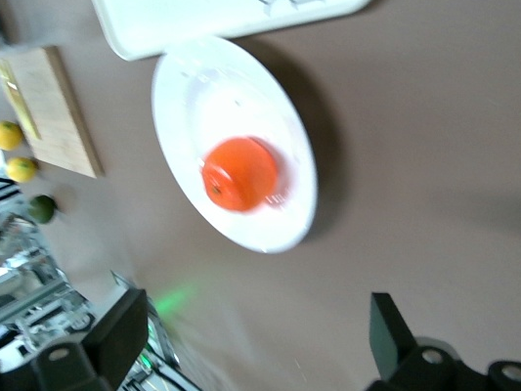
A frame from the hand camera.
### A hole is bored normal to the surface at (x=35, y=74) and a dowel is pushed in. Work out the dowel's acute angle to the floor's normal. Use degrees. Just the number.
0

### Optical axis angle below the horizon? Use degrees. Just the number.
36

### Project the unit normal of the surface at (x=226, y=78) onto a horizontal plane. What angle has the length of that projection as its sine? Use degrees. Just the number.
22

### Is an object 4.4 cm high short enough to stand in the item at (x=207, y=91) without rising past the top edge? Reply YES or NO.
NO.

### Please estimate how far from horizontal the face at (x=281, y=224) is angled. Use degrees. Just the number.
25

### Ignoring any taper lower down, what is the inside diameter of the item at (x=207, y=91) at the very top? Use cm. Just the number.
20.8

